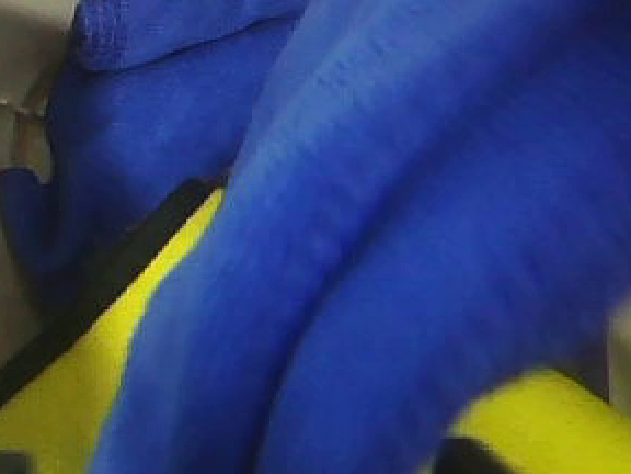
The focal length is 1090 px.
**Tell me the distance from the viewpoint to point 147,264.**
13.0 in

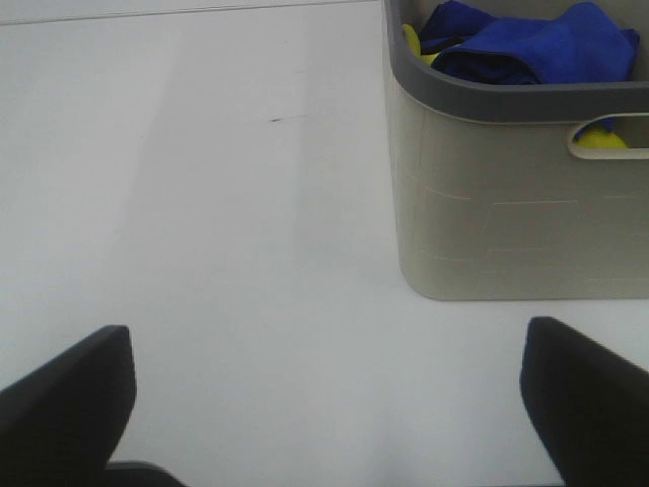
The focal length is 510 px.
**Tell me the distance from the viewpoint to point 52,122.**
22.1 in

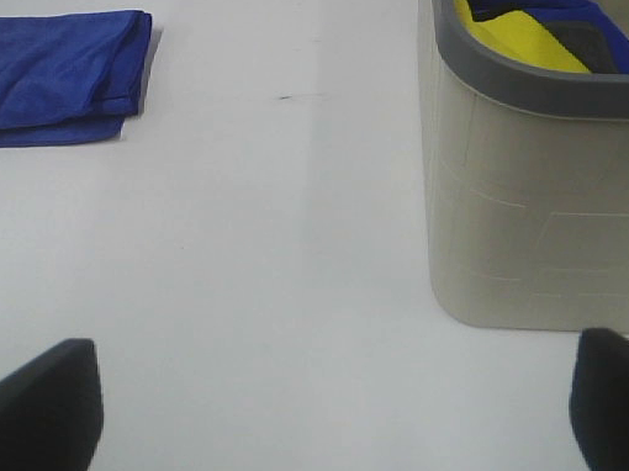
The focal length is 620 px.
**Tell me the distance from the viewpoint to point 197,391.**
15.0 in

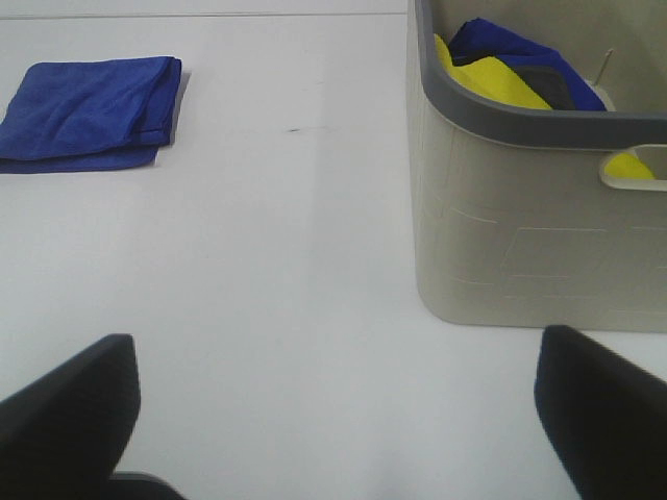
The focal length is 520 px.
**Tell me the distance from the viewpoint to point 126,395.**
4.4 in

